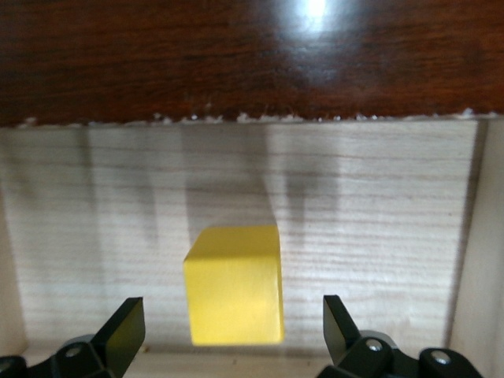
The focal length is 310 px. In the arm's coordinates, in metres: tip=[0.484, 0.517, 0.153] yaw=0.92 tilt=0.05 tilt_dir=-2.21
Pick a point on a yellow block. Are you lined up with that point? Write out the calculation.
Yellow block: at (231, 264)
Spot straight below the gripper: (233, 301)
Offset right in the image ≈ 0.000 m
Offset up in the image ≈ 0.024 m
Image right, in the arm's axes = (cos(yaw), sin(yaw)) = (cos(0.92), sin(0.92)) = (0.606, 0.796)
Image up, in the arm's axes = (-sin(yaw), cos(yaw)) = (-0.796, 0.606)
Move = offset right × image right + offset up × image up = 0.000 × (0.606, 0.796) + 0.024 × (-0.796, 0.606) = (-0.019, 0.015) m
New position = tip + move = (0.484, 0.517) + (-0.019, 0.015) = (0.465, 0.532) m
Distance to move = √((-0.019)² + 0.015²) = 0.024 m
Lined up (within 0.02 m)? 0.024 ≥ 0.02, so no
